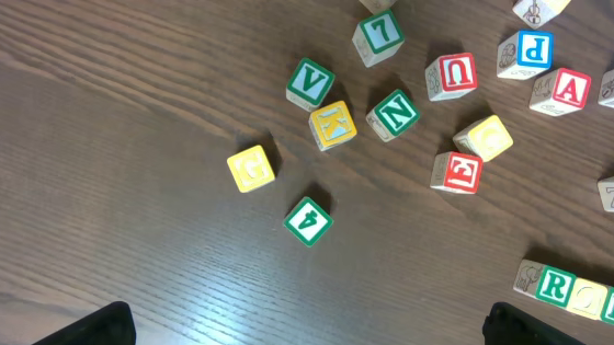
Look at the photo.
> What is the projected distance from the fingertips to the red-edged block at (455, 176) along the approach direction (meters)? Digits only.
0.200
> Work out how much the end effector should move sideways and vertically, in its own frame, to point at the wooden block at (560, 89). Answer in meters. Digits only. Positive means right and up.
+0.214, +0.023
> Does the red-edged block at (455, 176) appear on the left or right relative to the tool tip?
right
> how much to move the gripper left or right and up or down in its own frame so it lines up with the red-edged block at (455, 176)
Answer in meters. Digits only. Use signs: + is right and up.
+0.123, -0.042
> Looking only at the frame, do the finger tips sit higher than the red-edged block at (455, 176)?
no
